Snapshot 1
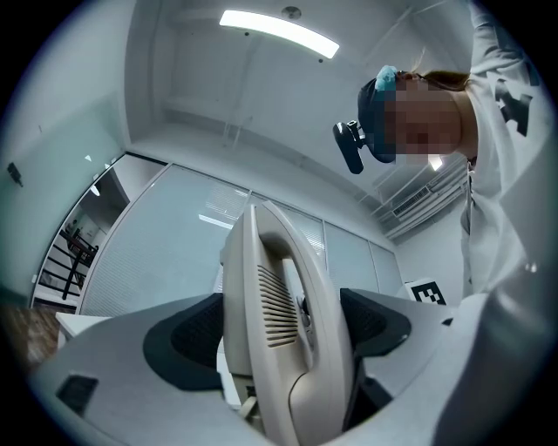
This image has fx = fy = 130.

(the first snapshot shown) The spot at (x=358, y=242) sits one hundred eighty-eight centimetres from the camera.
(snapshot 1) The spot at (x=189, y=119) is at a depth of one hundred sixty-four centimetres.
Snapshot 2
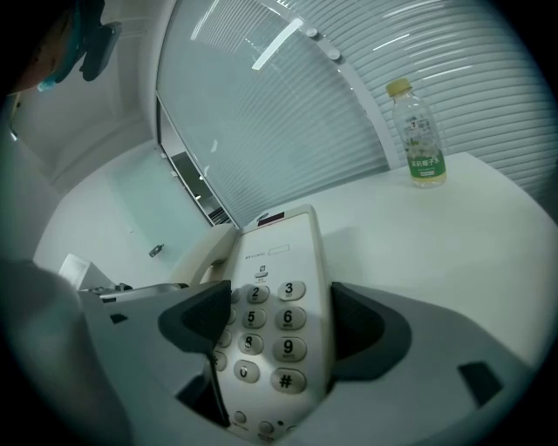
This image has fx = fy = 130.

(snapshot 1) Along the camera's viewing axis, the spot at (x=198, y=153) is one hundred forty-eight centimetres out.
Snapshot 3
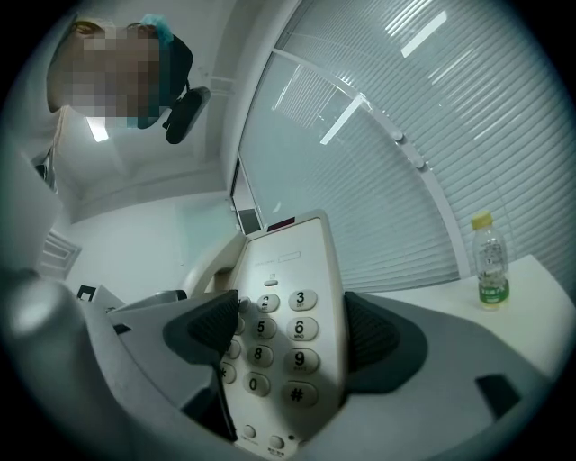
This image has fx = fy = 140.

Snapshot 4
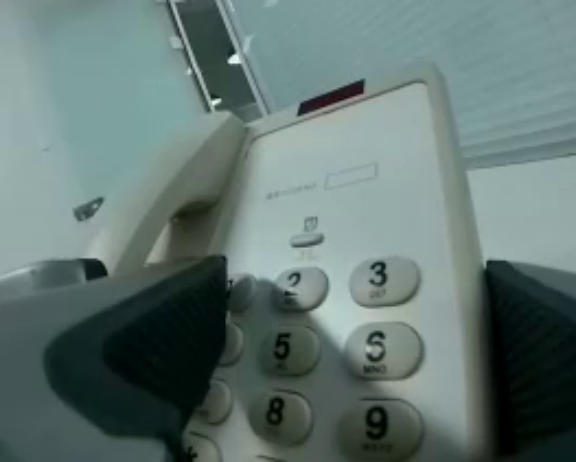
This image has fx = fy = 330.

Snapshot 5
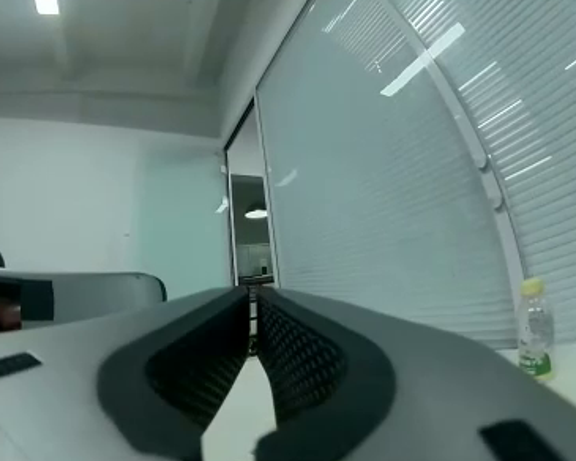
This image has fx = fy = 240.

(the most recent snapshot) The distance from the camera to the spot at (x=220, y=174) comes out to two hundred twenty-one centimetres.
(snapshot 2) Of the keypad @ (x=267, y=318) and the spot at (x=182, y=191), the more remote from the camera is the spot at (x=182, y=191).
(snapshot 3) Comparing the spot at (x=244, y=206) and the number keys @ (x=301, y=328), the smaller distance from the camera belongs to the number keys @ (x=301, y=328).
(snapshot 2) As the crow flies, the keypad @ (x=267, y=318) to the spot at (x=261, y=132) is fifty-seven centimetres.
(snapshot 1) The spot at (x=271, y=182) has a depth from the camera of one hundred seventy-four centimetres.
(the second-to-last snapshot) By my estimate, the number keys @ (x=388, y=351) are eight centimetres from the camera.
